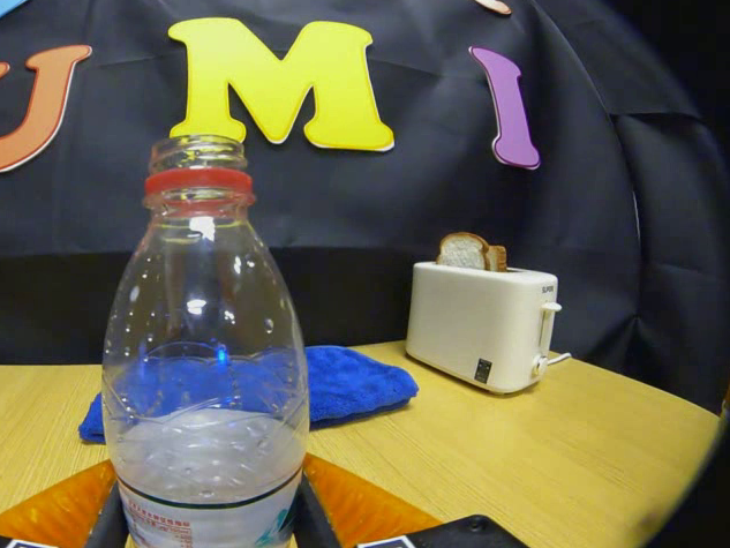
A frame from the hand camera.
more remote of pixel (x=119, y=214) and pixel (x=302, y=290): pixel (x=302, y=290)
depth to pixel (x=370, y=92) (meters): 0.54
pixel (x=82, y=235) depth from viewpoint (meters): 0.35
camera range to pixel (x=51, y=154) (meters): 0.33
